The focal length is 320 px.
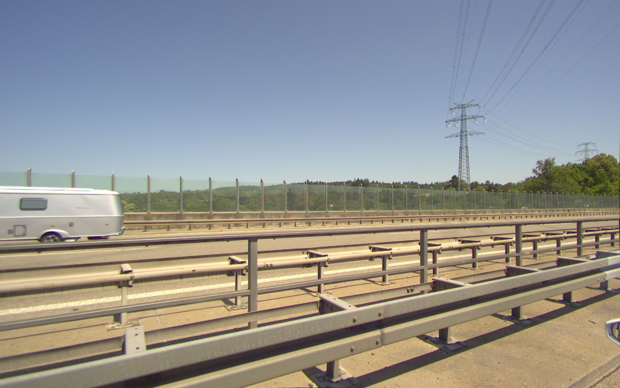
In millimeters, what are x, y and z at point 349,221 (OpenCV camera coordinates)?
(3339, 2132, 28287)

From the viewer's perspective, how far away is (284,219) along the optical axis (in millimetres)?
25086

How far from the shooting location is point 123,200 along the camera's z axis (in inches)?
506

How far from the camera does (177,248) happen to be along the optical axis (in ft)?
36.7

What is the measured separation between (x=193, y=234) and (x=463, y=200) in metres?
32.6

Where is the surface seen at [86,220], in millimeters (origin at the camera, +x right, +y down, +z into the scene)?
(-8644, 901, 12181)

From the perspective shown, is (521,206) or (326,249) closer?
(326,249)

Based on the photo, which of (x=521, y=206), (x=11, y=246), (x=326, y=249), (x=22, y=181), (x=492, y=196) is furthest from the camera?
(x=521, y=206)

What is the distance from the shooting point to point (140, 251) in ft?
35.0

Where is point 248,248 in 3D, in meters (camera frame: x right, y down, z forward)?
(-2.26, 1.78, 11.28)

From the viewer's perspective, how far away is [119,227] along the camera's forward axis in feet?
41.9

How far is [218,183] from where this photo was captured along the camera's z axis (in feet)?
77.5

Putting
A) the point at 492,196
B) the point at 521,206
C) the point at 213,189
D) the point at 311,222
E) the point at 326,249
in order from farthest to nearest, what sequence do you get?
the point at 521,206
the point at 492,196
the point at 311,222
the point at 213,189
the point at 326,249

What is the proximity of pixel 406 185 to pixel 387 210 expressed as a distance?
12.5 ft

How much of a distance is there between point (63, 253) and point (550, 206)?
198 ft

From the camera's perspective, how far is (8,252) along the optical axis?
414 inches

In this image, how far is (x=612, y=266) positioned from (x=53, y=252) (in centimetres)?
1382

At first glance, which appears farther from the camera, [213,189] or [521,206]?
[521,206]

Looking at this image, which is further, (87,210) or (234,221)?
(234,221)

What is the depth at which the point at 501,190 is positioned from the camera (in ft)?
140

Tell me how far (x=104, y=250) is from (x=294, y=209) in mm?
16401

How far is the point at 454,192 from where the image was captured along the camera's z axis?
1481 inches

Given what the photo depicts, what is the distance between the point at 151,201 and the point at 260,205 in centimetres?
1224
